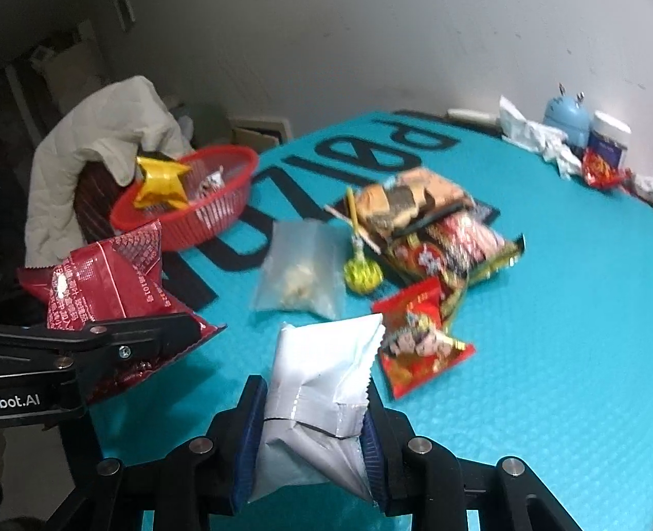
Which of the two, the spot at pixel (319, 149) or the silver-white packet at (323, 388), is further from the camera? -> spot at pixel (319, 149)
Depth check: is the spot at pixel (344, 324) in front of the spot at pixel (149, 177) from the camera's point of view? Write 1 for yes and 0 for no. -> 1
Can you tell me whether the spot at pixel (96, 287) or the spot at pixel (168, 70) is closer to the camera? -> spot at pixel (96, 287)
